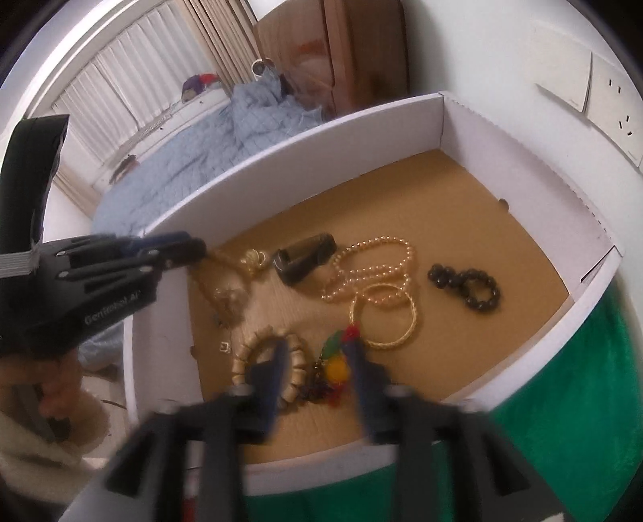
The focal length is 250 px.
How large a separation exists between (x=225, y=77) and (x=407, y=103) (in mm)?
2773

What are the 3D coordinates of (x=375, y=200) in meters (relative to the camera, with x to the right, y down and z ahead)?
(0.075, -0.100, 0.303)

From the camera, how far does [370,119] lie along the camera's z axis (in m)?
0.26

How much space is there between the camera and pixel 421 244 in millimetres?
258

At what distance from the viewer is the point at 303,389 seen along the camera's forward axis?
216 millimetres

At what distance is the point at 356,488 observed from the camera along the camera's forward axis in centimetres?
16.3

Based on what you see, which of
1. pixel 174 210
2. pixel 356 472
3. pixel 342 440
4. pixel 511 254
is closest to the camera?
pixel 356 472

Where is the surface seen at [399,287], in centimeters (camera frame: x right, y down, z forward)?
(8.2, 0.9, 23.8)

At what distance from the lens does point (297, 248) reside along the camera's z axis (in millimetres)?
281

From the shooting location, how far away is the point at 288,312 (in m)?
0.26

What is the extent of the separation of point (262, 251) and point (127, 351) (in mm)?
199

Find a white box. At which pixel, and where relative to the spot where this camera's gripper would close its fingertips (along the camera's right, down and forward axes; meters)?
(322, 141), offset (0.004, -0.201, 0.137)

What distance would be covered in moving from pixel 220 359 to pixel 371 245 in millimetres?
219

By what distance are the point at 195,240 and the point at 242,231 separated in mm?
187

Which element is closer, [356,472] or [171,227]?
[356,472]

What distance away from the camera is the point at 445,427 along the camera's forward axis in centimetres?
6.5

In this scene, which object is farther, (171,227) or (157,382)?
(171,227)

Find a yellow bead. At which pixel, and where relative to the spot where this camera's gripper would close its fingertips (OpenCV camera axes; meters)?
(338, 368), offset (0.018, 0.047, 0.089)

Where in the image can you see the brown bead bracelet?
(225, 293)

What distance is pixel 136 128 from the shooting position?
2.30 m
